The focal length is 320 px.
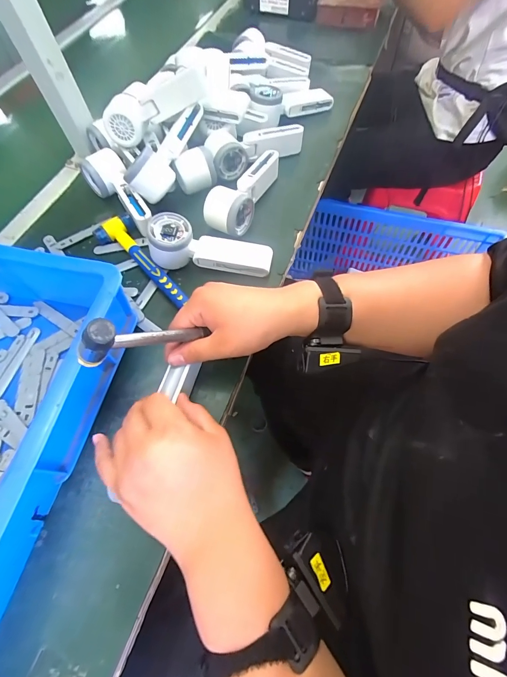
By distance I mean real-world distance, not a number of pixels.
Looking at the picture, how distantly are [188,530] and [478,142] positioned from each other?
101.4 cm

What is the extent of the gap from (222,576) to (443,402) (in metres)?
0.220

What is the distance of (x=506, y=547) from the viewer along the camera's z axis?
0.586ft

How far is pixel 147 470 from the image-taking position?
0.238 metres

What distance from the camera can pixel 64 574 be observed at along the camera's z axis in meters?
0.304

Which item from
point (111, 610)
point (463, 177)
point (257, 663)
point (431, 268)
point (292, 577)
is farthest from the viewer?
point (463, 177)

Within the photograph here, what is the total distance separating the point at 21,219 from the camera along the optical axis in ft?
1.692

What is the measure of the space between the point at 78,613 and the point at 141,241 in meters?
0.436

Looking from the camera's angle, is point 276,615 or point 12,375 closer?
point 276,615

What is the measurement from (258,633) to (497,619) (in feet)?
0.460

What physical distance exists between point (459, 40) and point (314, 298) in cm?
82.0

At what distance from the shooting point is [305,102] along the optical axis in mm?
600

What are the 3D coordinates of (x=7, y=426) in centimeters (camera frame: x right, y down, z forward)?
(-27.1, 9.7, 35.7)

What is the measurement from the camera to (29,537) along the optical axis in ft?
0.995

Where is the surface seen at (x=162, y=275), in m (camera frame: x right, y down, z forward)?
(-0.122, -0.084, 0.433)

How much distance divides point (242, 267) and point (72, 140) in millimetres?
406

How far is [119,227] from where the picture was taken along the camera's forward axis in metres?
0.475

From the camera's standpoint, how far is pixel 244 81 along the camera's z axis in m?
0.591

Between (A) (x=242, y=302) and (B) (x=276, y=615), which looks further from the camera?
(A) (x=242, y=302)

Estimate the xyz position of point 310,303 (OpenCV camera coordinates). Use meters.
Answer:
(0.057, -0.035, 0.324)

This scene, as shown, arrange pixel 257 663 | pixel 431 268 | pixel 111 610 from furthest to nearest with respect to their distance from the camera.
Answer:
pixel 431 268 → pixel 111 610 → pixel 257 663

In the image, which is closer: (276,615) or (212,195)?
(276,615)

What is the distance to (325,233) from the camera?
1095 mm
